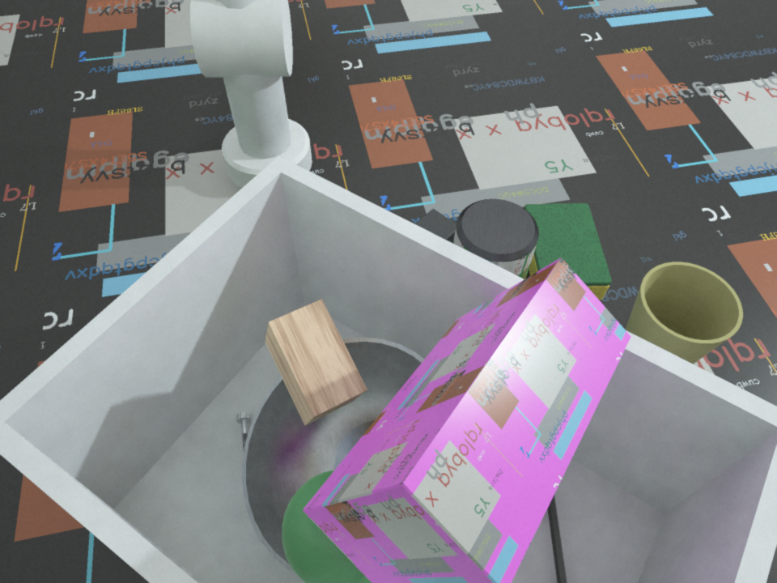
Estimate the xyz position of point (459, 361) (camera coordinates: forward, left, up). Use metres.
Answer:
(0.308, -0.036, -0.036)

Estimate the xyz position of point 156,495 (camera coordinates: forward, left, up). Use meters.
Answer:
(0.472, 0.181, -0.159)

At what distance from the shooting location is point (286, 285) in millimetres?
534

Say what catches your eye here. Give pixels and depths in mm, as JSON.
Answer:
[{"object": "box", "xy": [475, 438], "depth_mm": 251}, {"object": "sponge", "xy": [570, 243], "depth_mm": 590}]

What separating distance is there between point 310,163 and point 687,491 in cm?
48.4

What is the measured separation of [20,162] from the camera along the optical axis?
68.9cm

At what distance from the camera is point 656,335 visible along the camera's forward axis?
478 mm

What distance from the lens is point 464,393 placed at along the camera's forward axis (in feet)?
0.85

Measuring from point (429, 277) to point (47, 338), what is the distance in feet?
1.21

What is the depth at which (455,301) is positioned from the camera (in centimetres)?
43.1

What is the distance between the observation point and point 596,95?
0.78m

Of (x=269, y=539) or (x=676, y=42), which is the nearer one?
(x=269, y=539)

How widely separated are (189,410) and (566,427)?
0.33m

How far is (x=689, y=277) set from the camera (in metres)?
0.51

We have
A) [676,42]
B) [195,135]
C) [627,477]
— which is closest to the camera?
[627,477]

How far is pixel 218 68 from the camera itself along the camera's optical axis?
0.55m

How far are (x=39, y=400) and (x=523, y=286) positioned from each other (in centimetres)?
28.2
